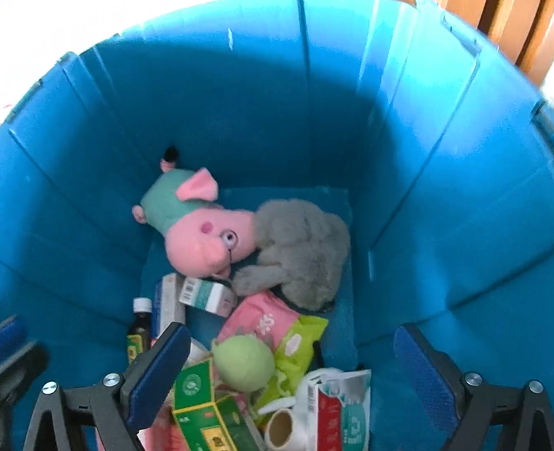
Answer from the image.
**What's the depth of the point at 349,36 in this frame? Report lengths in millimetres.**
175

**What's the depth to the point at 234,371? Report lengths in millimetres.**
219

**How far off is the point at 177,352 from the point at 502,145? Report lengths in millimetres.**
167

